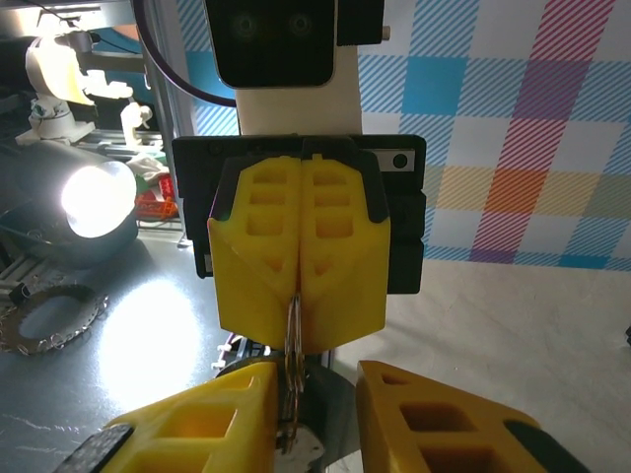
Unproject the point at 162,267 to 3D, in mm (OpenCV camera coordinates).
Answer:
(-268, 53, 697)

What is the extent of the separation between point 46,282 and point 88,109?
732 mm

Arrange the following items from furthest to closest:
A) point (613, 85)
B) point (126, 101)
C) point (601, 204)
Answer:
point (126, 101) → point (601, 204) → point (613, 85)

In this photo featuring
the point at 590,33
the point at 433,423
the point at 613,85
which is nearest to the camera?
the point at 433,423

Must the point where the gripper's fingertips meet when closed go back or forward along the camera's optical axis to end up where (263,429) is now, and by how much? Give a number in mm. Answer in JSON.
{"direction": "back", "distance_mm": 21}

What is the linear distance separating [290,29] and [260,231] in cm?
7.3

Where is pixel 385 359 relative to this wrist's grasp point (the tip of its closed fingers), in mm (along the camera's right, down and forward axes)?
(103, 135, 448)

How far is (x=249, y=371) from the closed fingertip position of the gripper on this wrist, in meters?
0.018

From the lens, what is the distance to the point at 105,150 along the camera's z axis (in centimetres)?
109.1

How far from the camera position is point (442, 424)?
7.2 centimetres

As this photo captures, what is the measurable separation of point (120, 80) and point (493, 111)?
0.947 m

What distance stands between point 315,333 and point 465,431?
3.6cm

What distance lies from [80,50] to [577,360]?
1.007m

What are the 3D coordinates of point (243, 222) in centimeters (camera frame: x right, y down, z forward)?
(-1.8, -0.4, 10.5)

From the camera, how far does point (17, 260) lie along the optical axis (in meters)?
0.713

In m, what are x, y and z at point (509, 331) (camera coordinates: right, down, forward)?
(0.299, 0.141, 0.580)

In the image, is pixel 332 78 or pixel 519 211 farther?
pixel 519 211

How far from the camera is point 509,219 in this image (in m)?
0.723

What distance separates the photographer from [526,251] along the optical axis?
762 millimetres

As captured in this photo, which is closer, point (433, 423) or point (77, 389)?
point (433, 423)

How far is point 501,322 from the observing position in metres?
0.593

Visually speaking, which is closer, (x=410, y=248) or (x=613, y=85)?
(x=410, y=248)

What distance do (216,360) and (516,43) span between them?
623 millimetres

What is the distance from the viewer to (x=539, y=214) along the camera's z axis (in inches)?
28.01

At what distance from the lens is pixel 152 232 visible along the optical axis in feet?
2.604

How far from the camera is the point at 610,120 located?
0.605 meters

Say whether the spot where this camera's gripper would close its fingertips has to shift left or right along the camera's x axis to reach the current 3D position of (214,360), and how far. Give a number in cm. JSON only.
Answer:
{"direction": "left", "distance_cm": 13.6}
